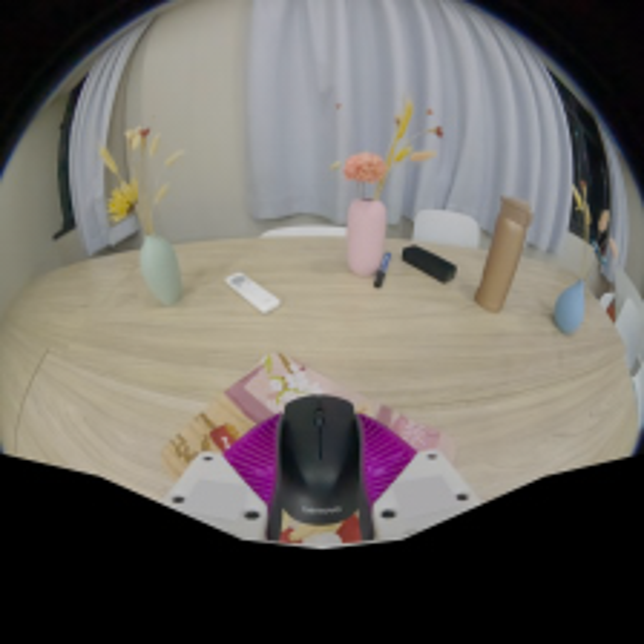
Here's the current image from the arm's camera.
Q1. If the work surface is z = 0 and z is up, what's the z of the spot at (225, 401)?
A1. About 0.0 cm.

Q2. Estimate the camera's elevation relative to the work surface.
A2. About 24.2 cm.

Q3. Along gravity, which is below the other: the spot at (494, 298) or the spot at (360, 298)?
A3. The spot at (360, 298).

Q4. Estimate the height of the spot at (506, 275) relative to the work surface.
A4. About 8.2 cm.

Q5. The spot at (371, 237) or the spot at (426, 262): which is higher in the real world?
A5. The spot at (371, 237).

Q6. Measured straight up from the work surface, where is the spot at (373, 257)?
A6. About 4.5 cm.

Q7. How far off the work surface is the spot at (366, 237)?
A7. About 8.5 cm.

